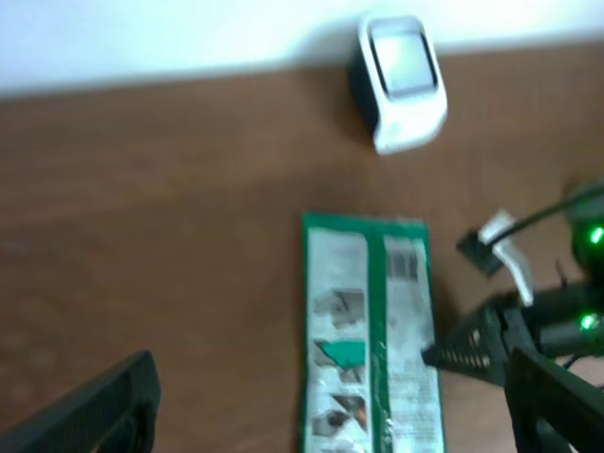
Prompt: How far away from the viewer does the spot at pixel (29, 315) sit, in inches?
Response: 14.8 in

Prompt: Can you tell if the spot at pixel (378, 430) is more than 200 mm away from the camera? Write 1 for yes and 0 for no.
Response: 1

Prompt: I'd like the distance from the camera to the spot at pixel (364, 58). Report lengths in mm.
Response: 440 mm

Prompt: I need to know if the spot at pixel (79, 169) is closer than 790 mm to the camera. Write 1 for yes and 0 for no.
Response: 1

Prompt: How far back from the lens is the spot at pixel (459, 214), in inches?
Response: 18.8 in

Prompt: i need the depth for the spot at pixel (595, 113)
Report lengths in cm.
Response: 57.8 cm

